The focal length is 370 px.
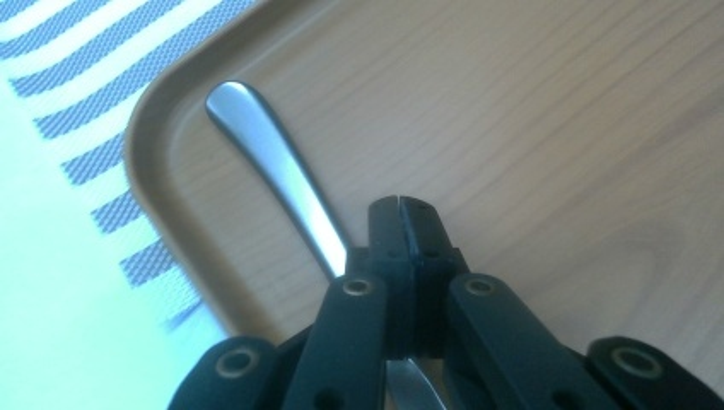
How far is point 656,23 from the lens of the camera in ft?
0.412

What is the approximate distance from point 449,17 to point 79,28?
0.480 feet

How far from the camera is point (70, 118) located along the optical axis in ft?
0.446

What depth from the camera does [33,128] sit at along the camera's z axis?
0.136m

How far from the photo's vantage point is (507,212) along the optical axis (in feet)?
0.369

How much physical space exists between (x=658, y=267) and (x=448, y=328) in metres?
0.079

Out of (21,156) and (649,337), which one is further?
(21,156)

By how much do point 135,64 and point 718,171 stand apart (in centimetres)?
20.2

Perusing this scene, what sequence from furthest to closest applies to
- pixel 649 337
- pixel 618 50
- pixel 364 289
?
pixel 618 50
pixel 649 337
pixel 364 289

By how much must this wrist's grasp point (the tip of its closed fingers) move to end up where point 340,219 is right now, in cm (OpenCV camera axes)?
(-1.7, -0.2, 0.3)

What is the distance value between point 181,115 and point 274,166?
0.040 m

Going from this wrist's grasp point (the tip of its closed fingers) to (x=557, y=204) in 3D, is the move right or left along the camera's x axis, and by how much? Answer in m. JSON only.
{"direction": "right", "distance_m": 0.049}

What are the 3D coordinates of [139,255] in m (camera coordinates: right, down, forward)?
(-0.072, 0.017, 0.120)

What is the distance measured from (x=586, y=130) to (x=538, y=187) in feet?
0.083

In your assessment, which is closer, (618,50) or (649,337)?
(649,337)

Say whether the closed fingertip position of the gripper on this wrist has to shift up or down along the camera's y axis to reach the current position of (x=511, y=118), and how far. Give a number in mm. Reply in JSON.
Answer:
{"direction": "up", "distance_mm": 35}

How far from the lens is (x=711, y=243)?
0.348 feet

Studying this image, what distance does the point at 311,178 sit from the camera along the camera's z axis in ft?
0.388

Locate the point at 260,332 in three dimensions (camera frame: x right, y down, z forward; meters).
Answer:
(-0.029, 0.037, 0.108)

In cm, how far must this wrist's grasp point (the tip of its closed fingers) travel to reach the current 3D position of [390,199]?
0.9

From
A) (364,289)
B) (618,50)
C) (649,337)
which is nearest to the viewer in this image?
(364,289)

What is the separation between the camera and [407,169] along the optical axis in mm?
118

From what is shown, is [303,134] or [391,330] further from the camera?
[303,134]

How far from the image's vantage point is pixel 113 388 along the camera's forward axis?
109 millimetres

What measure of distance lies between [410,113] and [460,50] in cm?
3.0

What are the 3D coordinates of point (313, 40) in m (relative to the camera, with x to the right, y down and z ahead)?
(-0.017, -0.059, 0.133)

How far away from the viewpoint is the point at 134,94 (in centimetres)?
13.7
